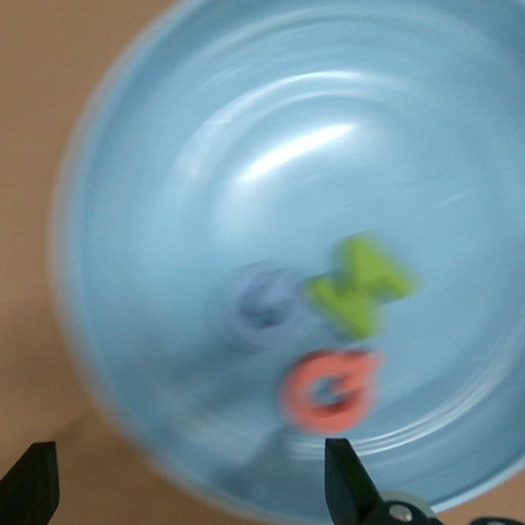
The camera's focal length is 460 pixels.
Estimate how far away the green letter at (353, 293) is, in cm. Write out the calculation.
True span ~ 3.3 cm
Opposite edges: (330, 320), (390, 254)
Apparent span = sqrt((390 - 330)**2 + (320 - 254)**2) = 89 px
Distance = focal length * true span / apparent span = 460 * 3.3 / 89 = 17.1 cm
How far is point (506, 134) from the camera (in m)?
0.164
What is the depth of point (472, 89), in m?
0.162
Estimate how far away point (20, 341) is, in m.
0.179
